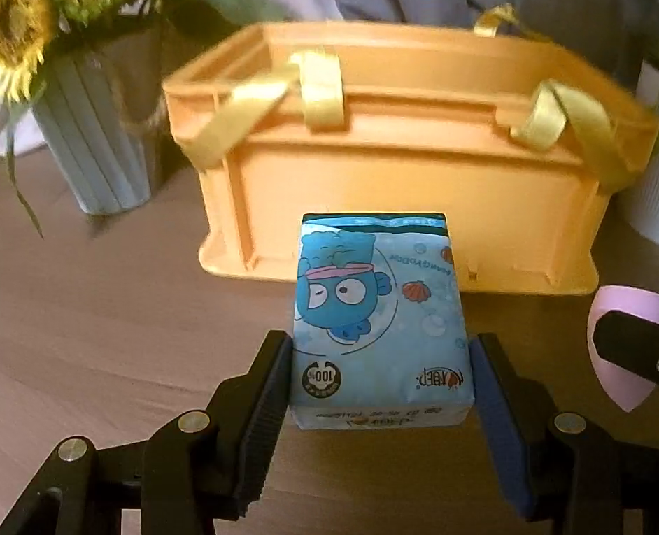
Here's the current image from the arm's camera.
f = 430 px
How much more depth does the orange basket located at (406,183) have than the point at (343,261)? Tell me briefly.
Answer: Roughly 0.108 m farther from the camera.
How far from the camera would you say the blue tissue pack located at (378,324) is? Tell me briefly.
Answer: Somewhere near 0.117 m.
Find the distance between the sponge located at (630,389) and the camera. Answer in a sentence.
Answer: The depth is 0.128 m.
